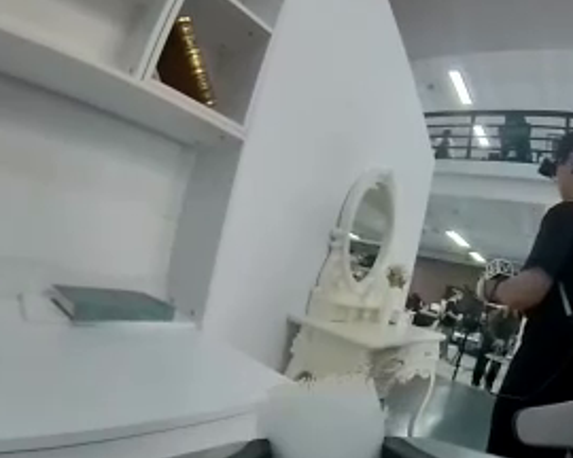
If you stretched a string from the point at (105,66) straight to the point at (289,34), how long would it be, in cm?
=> 83.7 cm
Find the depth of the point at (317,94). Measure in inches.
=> 53.3 in
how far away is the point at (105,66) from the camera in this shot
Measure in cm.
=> 58.1 cm
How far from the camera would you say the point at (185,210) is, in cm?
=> 95.9 cm
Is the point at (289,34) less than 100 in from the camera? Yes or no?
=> yes
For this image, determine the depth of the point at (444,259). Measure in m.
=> 4.826 m
